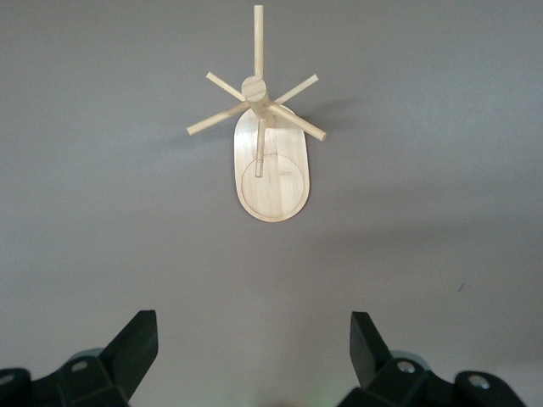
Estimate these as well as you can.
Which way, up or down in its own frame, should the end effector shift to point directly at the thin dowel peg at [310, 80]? It's up.
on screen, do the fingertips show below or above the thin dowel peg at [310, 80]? In the photo, the fingertips are below the thin dowel peg at [310, 80].
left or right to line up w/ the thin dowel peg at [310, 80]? Confirmed: right.
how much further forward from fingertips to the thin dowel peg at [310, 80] About 292 millimetres along the axis.
